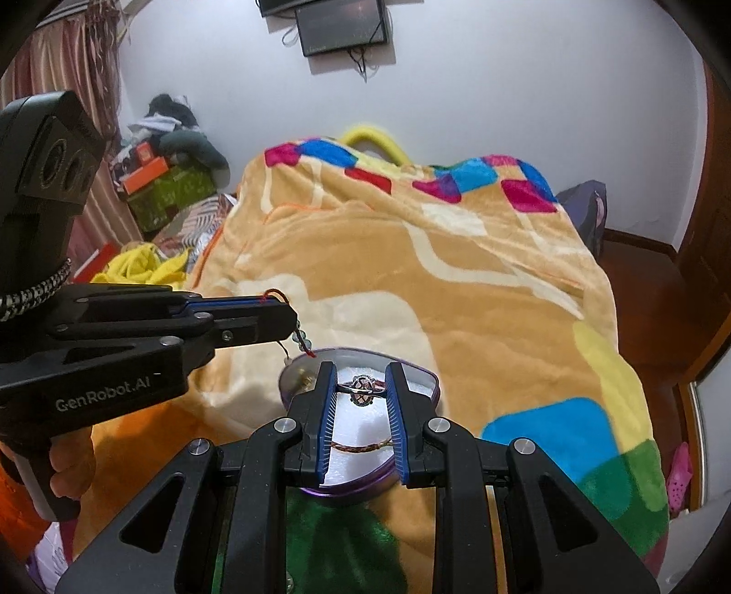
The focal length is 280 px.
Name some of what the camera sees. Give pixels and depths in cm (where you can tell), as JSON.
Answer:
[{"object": "orange blanket", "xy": [457, 283], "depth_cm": 24.7}, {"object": "silver ring", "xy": [362, 386]}, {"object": "purple heart-shaped jewelry box", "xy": [425, 373], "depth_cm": 16.3}, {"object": "brown braided bracelet", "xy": [361, 446]}]

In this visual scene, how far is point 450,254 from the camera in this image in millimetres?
275

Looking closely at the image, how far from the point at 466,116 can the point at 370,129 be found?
0.466 m

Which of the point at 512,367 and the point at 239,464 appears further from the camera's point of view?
the point at 512,367

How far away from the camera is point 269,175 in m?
0.560

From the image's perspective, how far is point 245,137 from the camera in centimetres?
134.5

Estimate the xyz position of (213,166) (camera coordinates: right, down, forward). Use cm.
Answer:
(-88.5, -84.7, 144.9)

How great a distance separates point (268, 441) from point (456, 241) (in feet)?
0.933

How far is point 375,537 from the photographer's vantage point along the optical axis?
4.26 inches

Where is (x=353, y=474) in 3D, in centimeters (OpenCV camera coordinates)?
(-0.1, 8.5, 12.1)

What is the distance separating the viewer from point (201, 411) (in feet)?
0.619

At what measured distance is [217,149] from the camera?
56.06 inches

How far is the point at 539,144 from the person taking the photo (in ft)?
3.203

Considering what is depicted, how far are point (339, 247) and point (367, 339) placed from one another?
0.356 ft

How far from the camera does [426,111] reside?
3.474 feet

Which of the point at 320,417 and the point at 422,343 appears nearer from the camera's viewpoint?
the point at 320,417

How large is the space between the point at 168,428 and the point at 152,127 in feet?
5.852

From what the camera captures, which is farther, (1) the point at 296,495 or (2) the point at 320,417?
(1) the point at 296,495
